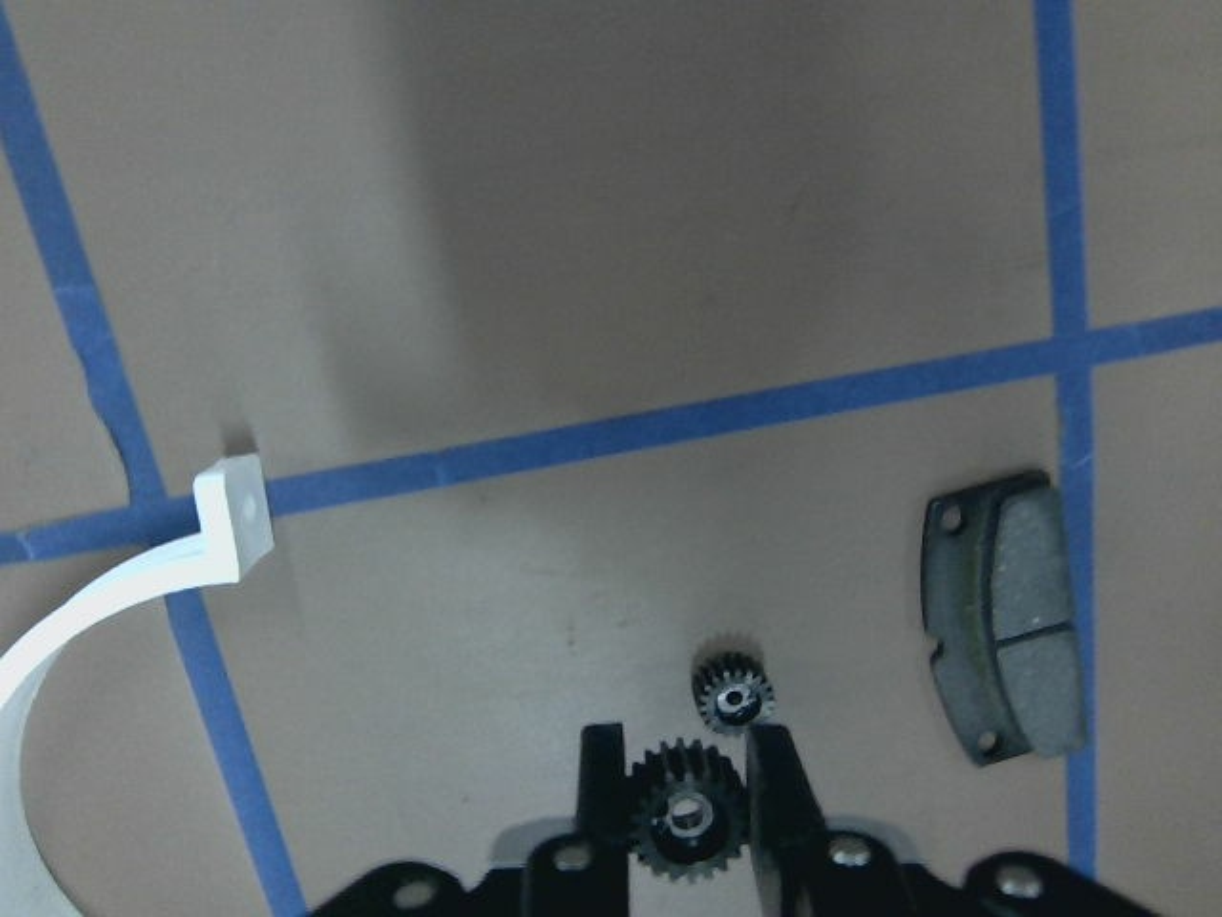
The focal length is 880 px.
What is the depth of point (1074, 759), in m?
0.27
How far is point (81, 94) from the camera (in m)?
0.18
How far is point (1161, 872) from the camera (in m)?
0.28
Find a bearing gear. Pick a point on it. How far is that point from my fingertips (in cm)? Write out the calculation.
Where the fingertips would meet: at (684, 778), depth ≈ 16.0 cm
Bearing gear: at (690, 812), depth ≈ 15.5 cm
Ahead = object depth − fingertip depth = 15.5 − 16.0 = -0.5 cm
Right of the fingertips ≈ 0.1 cm
Down from the fingertips ≈ 0.4 cm
Straight-line distance = √(ahead² + right² + down²) = √((-0.5)² + 0.1² + 0.4²) = 0.6 cm
